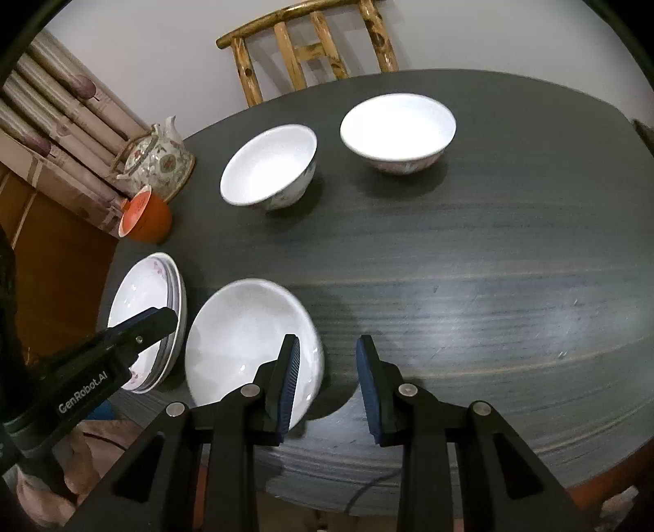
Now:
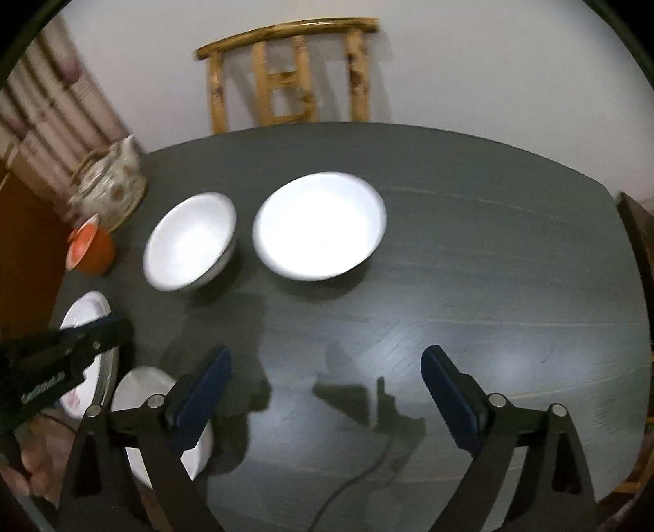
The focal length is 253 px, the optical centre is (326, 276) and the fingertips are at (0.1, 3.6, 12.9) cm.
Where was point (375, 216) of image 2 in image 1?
[445, 117]
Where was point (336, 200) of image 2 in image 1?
[406, 111]
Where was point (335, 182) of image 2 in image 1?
[402, 99]
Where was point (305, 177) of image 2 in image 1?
[370, 99]
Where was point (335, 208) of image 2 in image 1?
[406, 120]
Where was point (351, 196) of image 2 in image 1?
[419, 107]
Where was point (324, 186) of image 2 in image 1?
[391, 104]
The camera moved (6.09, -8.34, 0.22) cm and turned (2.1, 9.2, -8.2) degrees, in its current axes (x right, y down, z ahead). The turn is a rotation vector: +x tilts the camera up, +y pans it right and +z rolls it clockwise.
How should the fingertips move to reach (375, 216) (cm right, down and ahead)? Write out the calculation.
Same point in image 1: (445, 117)
Lens distortion: too large to triangulate
Depth by eye ≈ 21.8 cm
Right of the camera ≈ 4.4 cm
Down from the camera ≈ -5.4 cm
From the fingertips = (right, down, depth) − fingertips = (4.4, -5.4, 21.8) − (0.1, 3.6, 12.9) = (4.3, -9.0, 8.9) cm
Would the fingertips close on that exact spot? no
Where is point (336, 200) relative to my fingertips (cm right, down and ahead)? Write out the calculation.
Same point in image 1: (406, 111)
Lens distortion: too large to triangulate
Depth by eye ≈ 24.9 cm
Right of the camera ≈ 1.0 cm
Down from the camera ≈ -7.7 cm
From the fingertips = (right, down, depth) − fingertips = (1.0, -7.7, 24.9) − (0.1, 3.6, 12.9) = (0.9, -11.3, 12.0) cm
Would the fingertips close on that exact spot? no
